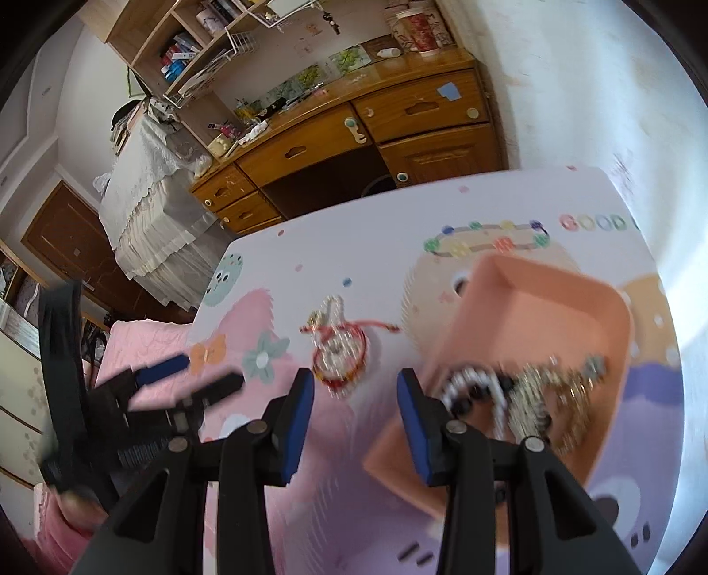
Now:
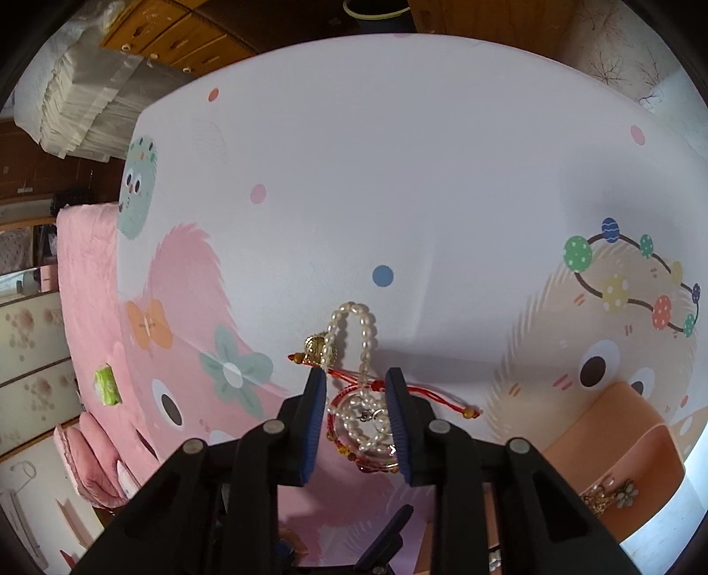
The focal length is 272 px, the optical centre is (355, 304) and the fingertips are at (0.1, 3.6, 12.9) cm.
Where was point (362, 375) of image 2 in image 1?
[336, 324]
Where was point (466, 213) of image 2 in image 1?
[379, 250]
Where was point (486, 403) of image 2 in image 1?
[401, 321]
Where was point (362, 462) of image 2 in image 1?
[331, 380]
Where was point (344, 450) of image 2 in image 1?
[321, 376]
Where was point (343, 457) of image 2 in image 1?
[319, 382]
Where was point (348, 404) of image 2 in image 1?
[327, 345]
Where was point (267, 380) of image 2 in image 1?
[283, 353]
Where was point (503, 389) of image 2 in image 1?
[408, 311]
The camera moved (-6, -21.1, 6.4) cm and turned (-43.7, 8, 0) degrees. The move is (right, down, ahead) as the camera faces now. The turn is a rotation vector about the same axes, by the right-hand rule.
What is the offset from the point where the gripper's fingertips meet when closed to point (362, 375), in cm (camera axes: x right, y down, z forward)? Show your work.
Same point in image 1: (336, 324)
Lens distortion: small
Without the rotation = (336, 324) rotated by (43.7, -8, 0) degrees = (283, 77)
Disparity in y = 77 − 375 = -298 px
Pixels from centre = 77 − 304 = -227 px
Depth = (focal length × move down − pixels from centre × move ahead) / disparity = (272 × (-21.1) − (-227) × 6.4) / (-298) = (-5739.2 − (-1452.8)) / (-298) = -4286.4 / (-298) = 14.4 cm
Right of the camera = (x − centre x) × depth / focal length = (362 − 355) × 14.4 / 272 = 0.4 cm
Down from the camera = (y − centre y) × depth / focal length = (375 − 304) × 14.4 / 272 = 3.8 cm
From the fingertips = (right, down, depth) − fingertips = (0.4, 3.8, 14.4) − (0.1, 3.6, 12.9) = (0.3, 0.2, 1.5) cm
Is that point where the fingertips would close? maybe
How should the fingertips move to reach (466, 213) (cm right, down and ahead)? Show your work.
Same point in image 1: (379, 250)
Lens distortion: noticeable, but triangulation still works here
Without the rotation = (379, 250) rotated by (43.7, -8, 0) degrees = (342, -83)
Disparity in y = -83 − 213 = -296 px
Pixels from centre = -83 − 304 = -387 px
Depth = (focal length × move down − pixels from centre × move ahead) / disparity = (272 × (-21.1) − (-387) × 6.4) / (-296) = (-5739.2 − (-2476.8)) / (-296) = -3262.4 / (-296) = 11.0 cm
Right of the camera ≈ 5.0 cm
Down from the camera ≈ -4.1 cm
From the fingertips = (right, down, depth) − fingertips = (5.0, -4.1, 11.0) − (0.1, 3.6, 12.9) = (4.9, -7.7, -1.9) cm
Is that point where the fingertips would close? no
